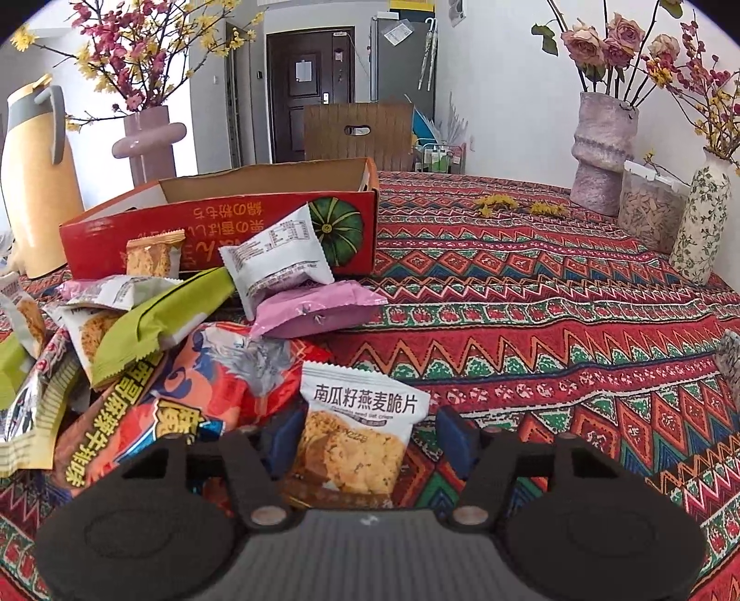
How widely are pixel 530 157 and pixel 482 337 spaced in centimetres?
117.4

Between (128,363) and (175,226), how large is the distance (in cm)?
16.3

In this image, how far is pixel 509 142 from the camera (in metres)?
1.199

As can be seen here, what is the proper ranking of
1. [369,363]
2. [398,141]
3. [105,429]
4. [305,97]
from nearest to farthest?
[105,429]
[369,363]
[398,141]
[305,97]

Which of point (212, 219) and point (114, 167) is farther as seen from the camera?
point (114, 167)

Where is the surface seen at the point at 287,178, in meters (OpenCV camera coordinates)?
(-0.113, -0.212, 0.428)

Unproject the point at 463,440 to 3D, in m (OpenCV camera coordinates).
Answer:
(0.027, 0.032, 0.096)

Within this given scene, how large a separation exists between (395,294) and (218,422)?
0.572ft

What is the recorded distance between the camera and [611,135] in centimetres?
42.3

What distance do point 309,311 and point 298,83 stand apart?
15.991 ft

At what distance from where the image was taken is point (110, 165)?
203.0cm

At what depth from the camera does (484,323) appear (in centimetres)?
23.5

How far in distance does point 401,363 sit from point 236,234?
0.163 m

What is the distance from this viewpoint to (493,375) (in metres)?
0.193

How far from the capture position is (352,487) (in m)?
0.115

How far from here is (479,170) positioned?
160.5 cm

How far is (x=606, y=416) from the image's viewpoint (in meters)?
0.156

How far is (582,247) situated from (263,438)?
432 millimetres

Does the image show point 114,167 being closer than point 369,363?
No

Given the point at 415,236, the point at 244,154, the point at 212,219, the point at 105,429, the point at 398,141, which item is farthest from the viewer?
the point at 244,154

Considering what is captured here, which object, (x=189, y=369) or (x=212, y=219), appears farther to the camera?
(x=212, y=219)

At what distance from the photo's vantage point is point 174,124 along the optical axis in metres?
0.454

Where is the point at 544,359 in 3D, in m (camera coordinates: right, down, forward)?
(0.112, 0.017, 0.203)
